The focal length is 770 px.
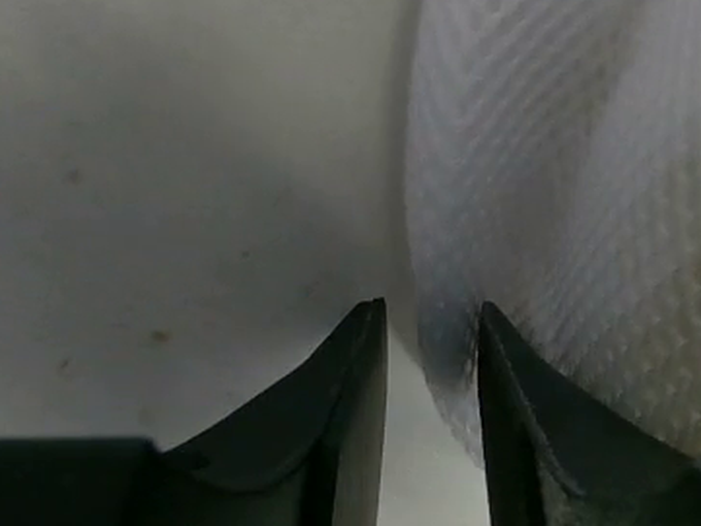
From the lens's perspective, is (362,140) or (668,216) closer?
(668,216)

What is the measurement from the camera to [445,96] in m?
0.13

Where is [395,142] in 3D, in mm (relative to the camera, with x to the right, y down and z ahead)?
(9, -23, 144)

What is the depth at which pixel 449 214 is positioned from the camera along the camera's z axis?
0.457 feet

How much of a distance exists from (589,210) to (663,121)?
2.0 centimetres

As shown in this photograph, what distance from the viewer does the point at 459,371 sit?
0.15 metres

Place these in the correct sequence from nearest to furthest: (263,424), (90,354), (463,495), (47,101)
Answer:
(263,424), (47,101), (90,354), (463,495)

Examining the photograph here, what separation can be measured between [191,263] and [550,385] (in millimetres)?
67

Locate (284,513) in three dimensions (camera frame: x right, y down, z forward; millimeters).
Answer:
(-5, 20, 63)

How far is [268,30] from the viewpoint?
123 mm

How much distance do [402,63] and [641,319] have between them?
62 millimetres

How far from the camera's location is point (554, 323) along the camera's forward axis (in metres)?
0.13

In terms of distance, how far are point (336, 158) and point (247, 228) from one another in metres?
0.02

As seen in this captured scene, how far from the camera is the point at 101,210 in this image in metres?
0.12

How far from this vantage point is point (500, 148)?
0.436 feet

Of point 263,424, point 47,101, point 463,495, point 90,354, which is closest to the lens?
point 263,424

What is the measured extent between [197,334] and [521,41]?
0.08 meters

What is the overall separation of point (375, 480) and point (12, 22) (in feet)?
0.29

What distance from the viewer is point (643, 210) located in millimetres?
109

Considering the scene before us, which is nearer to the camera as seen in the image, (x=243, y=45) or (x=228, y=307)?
(x=243, y=45)

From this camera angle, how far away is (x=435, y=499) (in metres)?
0.20

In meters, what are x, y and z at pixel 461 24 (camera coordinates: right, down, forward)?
(0.019, -0.041, 0.128)

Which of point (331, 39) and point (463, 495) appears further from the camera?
point (463, 495)
